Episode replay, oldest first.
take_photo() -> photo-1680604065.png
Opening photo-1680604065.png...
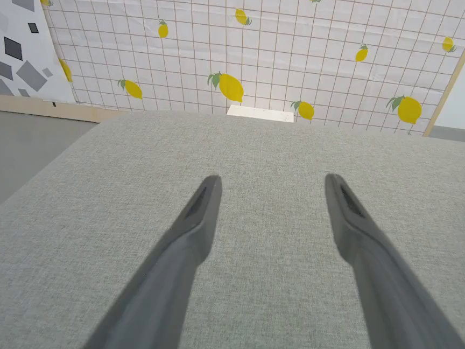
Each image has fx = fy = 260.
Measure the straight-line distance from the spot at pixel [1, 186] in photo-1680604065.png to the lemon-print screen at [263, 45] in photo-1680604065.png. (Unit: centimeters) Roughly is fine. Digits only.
90

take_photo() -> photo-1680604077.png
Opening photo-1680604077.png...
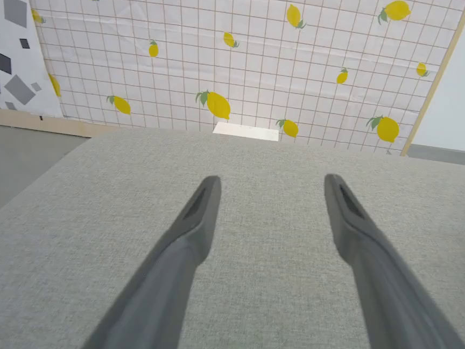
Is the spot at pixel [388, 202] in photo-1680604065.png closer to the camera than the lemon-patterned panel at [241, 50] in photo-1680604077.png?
yes

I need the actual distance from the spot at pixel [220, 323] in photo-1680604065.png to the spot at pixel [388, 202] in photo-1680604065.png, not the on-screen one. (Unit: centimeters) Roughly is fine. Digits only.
19

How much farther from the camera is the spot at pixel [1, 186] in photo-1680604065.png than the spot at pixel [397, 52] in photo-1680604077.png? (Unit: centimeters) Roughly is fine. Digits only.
13

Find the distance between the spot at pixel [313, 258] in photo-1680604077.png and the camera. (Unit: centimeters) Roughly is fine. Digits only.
23

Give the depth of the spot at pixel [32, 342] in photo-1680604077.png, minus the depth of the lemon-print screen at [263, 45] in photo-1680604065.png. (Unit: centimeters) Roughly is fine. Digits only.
-60

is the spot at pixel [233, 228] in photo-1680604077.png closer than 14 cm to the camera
no

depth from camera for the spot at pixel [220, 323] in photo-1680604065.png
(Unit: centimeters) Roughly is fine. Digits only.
17

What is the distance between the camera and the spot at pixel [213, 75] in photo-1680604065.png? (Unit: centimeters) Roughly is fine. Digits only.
87

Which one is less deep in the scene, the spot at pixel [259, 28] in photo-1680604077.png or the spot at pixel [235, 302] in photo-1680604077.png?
spot at pixel [235, 302] in photo-1680604077.png

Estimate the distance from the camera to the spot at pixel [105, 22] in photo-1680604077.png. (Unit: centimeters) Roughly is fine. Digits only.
81

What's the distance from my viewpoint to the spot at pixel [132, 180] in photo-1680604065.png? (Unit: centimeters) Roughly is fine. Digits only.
28

